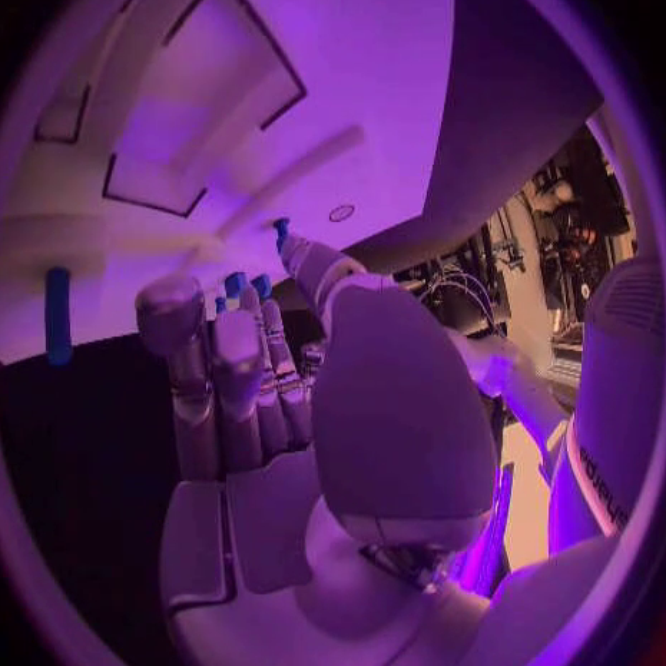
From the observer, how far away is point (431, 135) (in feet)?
0.303

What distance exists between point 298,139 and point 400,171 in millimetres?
88

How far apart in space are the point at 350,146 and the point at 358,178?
31mm

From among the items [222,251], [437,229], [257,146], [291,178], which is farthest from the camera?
[437,229]

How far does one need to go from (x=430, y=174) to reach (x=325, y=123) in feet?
0.371

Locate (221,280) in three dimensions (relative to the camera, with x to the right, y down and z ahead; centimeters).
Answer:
(-11.7, -4.5, 17.9)

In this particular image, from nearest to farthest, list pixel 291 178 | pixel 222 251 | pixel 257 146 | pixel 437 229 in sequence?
1. pixel 257 146
2. pixel 291 178
3. pixel 222 251
4. pixel 437 229

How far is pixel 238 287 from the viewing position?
0.174m

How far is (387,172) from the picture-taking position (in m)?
0.123

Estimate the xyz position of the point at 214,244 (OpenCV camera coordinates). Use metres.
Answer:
(-0.089, -0.054, 0.123)

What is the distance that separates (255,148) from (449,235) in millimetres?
422

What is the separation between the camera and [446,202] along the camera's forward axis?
0.650ft

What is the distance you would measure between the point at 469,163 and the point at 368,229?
12.6 centimetres

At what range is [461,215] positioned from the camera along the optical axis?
255 millimetres

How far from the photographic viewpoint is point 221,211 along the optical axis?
9.8 cm

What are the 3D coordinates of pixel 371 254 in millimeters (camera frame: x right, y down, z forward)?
(71, -114, 336)

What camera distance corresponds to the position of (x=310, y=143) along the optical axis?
0.263 feet

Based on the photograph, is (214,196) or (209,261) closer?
(214,196)

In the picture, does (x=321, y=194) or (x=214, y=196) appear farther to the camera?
(x=321, y=194)

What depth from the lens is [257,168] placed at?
81 mm

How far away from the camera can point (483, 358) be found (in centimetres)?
38.1

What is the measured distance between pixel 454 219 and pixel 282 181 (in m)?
0.300
